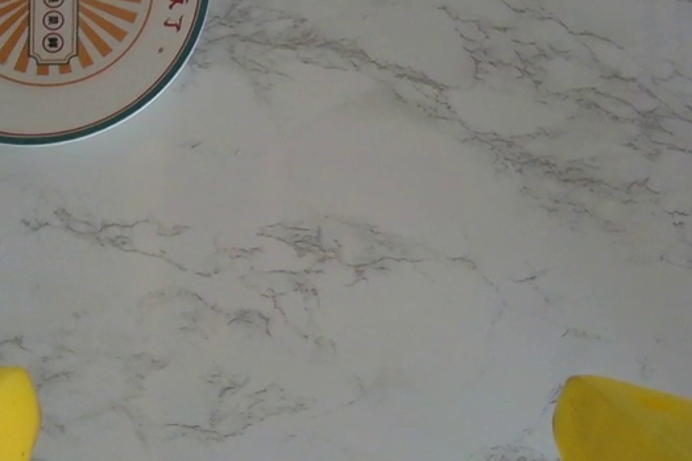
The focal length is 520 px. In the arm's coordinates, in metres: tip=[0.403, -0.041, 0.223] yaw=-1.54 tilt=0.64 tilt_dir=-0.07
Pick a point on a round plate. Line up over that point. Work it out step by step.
Round plate: at (23, 33)
Spot straight below the gripper: (271, 332)
Error right in the picture ≈ -0.156 m
Error up in the picture ≈ 0.178 m
Picture right, in the arm's axes = (cos(yaw), sin(yaw)) = (cos(-1.54), sin(-1.54)) = (0.031, -1.000)
Picture up, in the arm's axes = (-sin(yaw), cos(yaw)) = (1.000, 0.031)
Move = error right × picture right + error up × picture up = -0.156 × (0.031, -1.000) + 0.178 × (1.000, 0.031) = (0.173, 0.162) m
Goal = tip + move = (0.403, -0.041) + (0.173, 0.162) = (0.576, 0.121) m
Length of the move = √(0.173² + 0.162²) = 0.237 m
Lined up before moving (within 0.02 m)? 0.237 ≥ 0.02, so no
